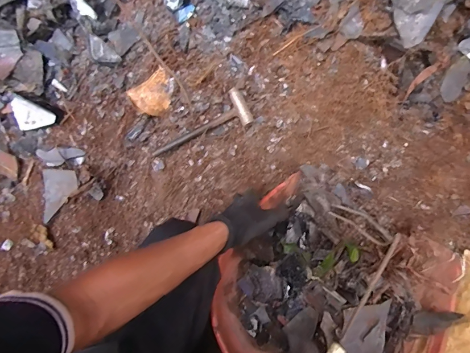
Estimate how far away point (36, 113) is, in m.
0.77
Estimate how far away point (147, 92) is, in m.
0.72
